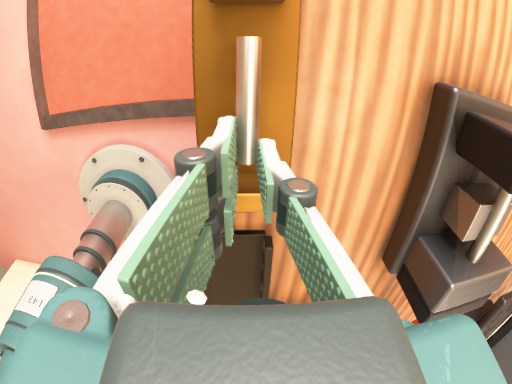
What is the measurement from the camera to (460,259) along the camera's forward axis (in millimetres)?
231

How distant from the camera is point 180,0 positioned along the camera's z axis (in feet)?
2.416

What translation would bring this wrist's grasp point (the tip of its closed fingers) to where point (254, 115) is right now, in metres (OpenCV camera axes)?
(0.005, -0.034, -0.009)

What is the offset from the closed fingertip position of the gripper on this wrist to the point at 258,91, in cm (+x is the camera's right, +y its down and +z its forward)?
(0.8, -4.9, -1.6)

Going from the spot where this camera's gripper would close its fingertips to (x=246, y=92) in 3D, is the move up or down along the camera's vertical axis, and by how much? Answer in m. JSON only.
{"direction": "up", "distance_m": 0.047}

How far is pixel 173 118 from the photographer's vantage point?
101.5 cm

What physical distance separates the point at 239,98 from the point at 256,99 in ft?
0.036

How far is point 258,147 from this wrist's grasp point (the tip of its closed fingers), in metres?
0.016

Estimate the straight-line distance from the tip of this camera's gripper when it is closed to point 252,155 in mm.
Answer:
11

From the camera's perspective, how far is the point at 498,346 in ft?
1.430

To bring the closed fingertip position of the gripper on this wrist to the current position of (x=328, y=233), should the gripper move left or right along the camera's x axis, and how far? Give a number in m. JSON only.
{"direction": "right", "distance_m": 0.037}

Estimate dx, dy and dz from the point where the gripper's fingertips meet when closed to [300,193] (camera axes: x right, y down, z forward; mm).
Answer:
(27, 17, -55)

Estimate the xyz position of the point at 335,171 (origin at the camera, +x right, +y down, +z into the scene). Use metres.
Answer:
(0.087, -0.022, 0.271)

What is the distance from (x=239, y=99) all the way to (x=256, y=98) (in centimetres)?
1.1

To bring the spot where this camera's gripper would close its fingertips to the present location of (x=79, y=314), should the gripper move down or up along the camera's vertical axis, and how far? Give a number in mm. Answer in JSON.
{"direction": "down", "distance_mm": 43}

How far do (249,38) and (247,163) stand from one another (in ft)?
0.281

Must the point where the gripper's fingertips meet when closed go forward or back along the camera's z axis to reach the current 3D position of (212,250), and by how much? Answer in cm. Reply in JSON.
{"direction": "back", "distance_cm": 4.4}

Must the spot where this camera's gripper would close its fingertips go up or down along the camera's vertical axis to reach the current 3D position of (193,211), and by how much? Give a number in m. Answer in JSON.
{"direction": "down", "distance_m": 0.024}

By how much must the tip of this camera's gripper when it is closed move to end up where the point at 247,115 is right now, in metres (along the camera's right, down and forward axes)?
(0.000, -0.034, -0.011)

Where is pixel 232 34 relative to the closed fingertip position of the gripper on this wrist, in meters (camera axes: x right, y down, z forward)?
(-0.013, -0.111, 0.007)
